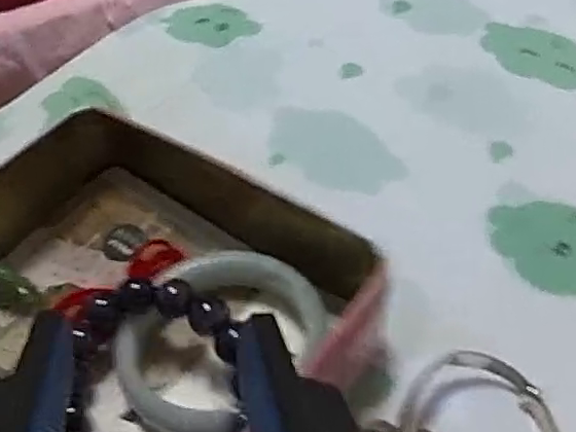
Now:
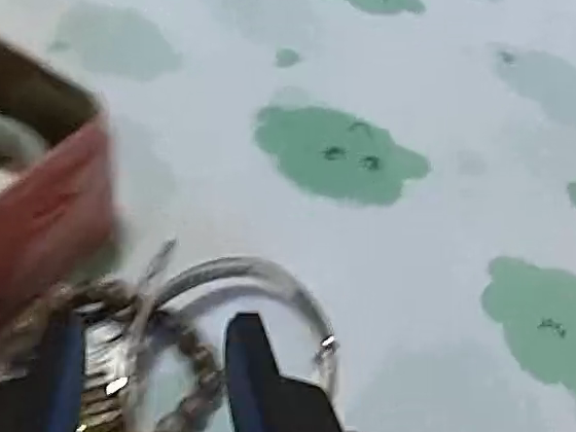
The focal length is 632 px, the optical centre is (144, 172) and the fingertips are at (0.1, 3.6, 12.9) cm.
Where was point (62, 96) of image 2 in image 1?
[311, 226]
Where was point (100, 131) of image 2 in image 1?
[381, 276]
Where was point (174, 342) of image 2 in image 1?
out of view
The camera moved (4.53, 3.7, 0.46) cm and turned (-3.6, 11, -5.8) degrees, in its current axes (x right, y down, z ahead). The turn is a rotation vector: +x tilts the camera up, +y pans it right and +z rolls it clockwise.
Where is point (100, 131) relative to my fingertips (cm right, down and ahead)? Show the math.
Same point in image 1: (381, 276)
Lens distortion: too large to triangulate
Estimated depth ~ 17.9 cm
Right of the camera = (x - centre x) * depth / focal length = (100 - 144) * 17.9 / 632 = -1.2 cm
Down from the camera = (y - centre y) * depth / focal length = (131 - 172) * 17.9 / 632 = -1.2 cm
Offset = (right, down, depth) - fingertips = (-1.2, -1.2, 17.9) - (0.1, 3.6, 12.9) = (-1.3, -4.8, 5.0) cm
Between the fingers? no
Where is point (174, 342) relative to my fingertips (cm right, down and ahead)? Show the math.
Same point in image 1: out of view, so can't triangulate
Estimated depth ~ 18.0 cm
Right of the camera ~ 0.9 cm
Down from the camera ~ 5.0 cm
Offset = (right, down, depth) - fingertips = (0.9, 5.0, 18.0) - (0.1, 3.6, 12.9) = (0.8, 1.4, 5.1) cm
Between the fingers? no
